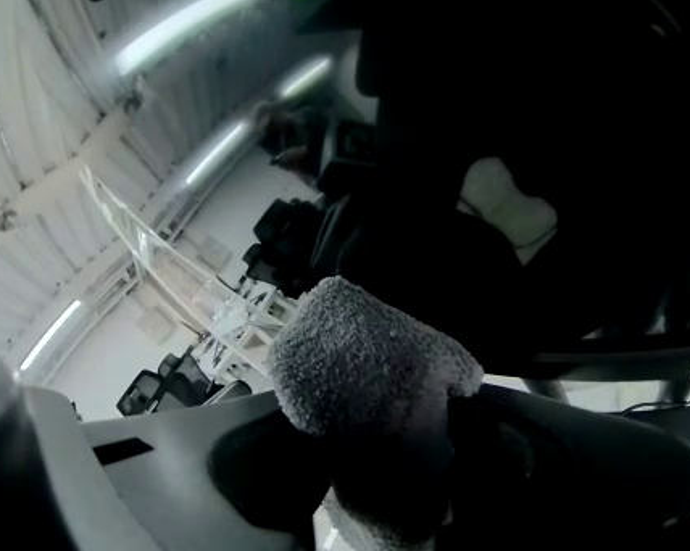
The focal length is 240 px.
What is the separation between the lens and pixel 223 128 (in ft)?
11.23

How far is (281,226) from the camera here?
176.9 centimetres

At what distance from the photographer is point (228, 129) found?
343.8 centimetres

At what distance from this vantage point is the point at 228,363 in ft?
6.82
